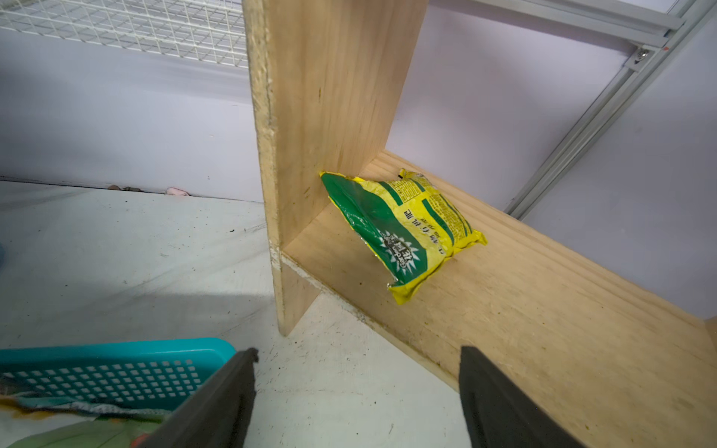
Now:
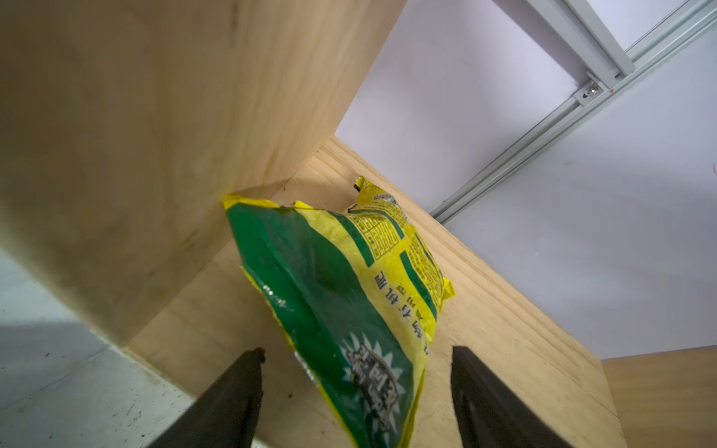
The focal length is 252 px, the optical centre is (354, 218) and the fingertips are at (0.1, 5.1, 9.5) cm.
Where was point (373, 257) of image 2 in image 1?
[402, 200]
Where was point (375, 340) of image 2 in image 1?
[401, 236]
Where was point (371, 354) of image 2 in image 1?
[396, 239]
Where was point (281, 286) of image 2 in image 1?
[348, 206]
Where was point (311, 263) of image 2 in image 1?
[362, 198]
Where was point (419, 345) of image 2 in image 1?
[434, 246]
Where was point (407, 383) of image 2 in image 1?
[421, 257]
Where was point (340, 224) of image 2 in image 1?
[380, 185]
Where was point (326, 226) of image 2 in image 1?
[372, 187]
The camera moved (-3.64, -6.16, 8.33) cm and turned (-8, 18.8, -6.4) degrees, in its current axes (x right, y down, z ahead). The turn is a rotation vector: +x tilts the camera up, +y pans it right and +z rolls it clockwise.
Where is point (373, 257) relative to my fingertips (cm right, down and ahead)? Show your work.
In image 1: (402, 200)
Lens distortion: small
With the camera's turn undone = (402, 200) rotated by (8, -18.8, 6.4) degrees = (322, 165)
Disparity in y = 165 - 257 = -92 px
Pixels from centre = 165 - 218 = -53 px
Depth = (focal length × move down - pixels from centre × move ahead) / disparity = (252 × (-6.16) - (-53) × 8.33) / (-92) = (-1552.32 - (-441.49)) / (-92) = -1110.83 / (-92) = 12.1 cm
Right of the camera ≈ 1.0 cm
Down from the camera ≈ 1.7 cm
Offset = (right, down, depth) - fingertips = (1.0, 1.7, 12.1) - (0.1, 5.1, 9.5) = (0.9, -3.4, 2.6) cm
Between the fingers? no
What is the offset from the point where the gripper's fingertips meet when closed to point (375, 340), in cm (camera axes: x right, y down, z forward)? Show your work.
In image 1: (401, 236)
Lens distortion: small
With the camera's turn undone = (401, 236) rotated by (8, -18.8, 6.4) degrees = (317, 201)
Disparity in y = 201 - 340 = -139 px
Pixels from centre = 201 - 218 = -17 px
Depth = (focal length × move down - pixels from centre × move ahead) / disparity = (252 × (-6.16) - (-17) × 8.33) / (-139) = (-1552.32 - (-141.61)) / (-139) = -1410.71 / (-139) = 10.1 cm
Right of the camera ≈ 0.9 cm
Down from the camera ≈ 4.6 cm
Offset = (right, down, depth) - fingertips = (0.9, 4.6, 10.1) - (0.1, 5.1, 9.5) = (0.8, -0.5, 0.6) cm
Between the fingers? maybe
